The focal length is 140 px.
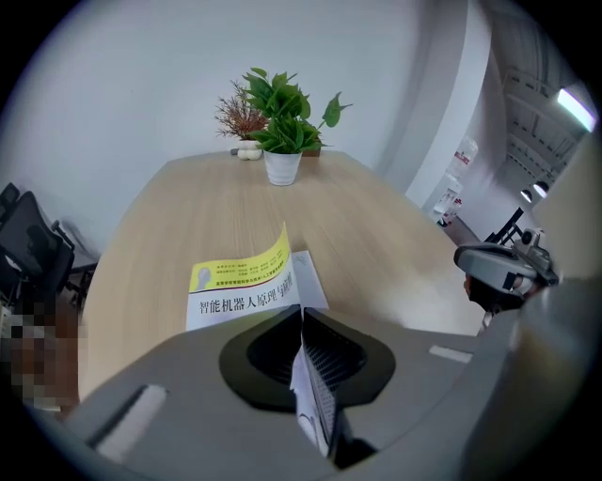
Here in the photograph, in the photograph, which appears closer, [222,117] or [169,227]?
[169,227]

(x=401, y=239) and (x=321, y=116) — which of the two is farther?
(x=321, y=116)

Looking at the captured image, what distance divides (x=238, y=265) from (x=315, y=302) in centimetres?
12.4

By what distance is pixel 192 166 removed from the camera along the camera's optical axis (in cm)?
45.6

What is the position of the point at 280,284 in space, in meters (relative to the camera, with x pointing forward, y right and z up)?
(0.190, -0.028, -0.065)

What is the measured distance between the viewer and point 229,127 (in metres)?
0.416

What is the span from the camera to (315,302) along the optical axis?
0.182 meters

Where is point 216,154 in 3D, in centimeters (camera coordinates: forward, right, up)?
(55.8, -39.8, 39.5)

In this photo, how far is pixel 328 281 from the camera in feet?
0.718

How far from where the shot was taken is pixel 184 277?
0.604 feet

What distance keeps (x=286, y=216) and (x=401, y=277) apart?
0.886ft

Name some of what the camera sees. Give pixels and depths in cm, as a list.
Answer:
- white page (308, 279): 20.5 cm

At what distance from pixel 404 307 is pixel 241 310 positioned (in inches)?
10.17

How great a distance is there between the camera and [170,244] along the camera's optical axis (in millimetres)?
218

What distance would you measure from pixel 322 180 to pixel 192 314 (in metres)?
0.480

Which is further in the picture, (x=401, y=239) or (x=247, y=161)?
(x=247, y=161)

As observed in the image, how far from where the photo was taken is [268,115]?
10.13 inches

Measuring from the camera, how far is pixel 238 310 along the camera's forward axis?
0.157 metres
